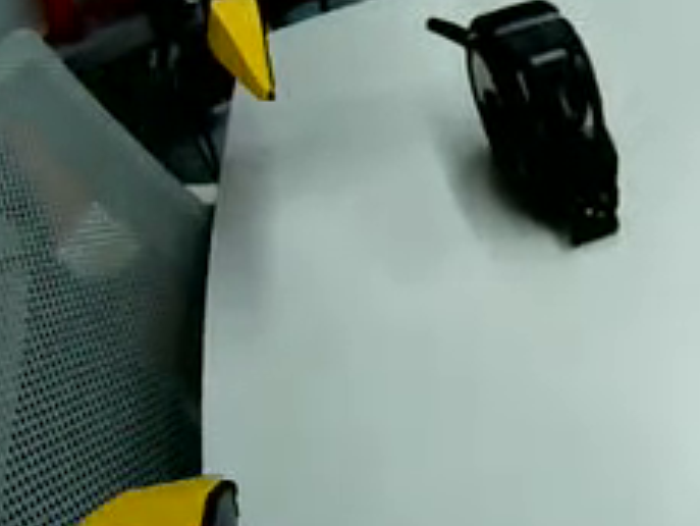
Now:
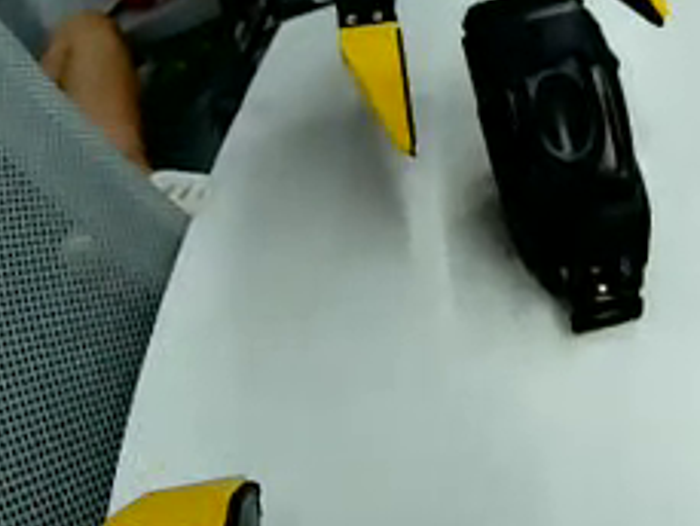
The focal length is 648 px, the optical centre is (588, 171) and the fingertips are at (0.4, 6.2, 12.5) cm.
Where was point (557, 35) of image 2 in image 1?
[550, 36]
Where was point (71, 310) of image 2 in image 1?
[123, 290]
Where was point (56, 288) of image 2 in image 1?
[108, 271]
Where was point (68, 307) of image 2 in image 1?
[120, 287]
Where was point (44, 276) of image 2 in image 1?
[96, 261]
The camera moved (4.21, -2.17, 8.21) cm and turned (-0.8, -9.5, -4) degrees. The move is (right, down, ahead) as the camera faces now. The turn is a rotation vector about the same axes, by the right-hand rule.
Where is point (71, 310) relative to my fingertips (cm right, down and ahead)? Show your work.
Same point in image 1: (123, 290)
Lens distortion: too large to triangulate
Estimated depth: about 21.8 cm
Right of the camera: about -23.2 cm
Down from the camera: about 6.2 cm
Offset = (right, down, depth) - fingertips = (-23.2, 6.2, 21.8) - (0.4, 6.2, 12.5) = (-23.6, 0.0, 9.3) cm
If I closed now, would that point be between the fingertips? no
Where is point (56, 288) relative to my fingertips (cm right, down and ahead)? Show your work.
Same point in image 1: (108, 271)
Lens distortion: too large to triangulate
Estimated depth: about 21.4 cm
Right of the camera: about -23.8 cm
Down from the camera: about 5.2 cm
Offset = (right, down, depth) - fingertips = (-23.8, 5.2, 21.4) - (0.4, 6.2, 12.5) = (-24.2, -1.0, 8.9) cm
If I closed now, would that point be between the fingertips? no
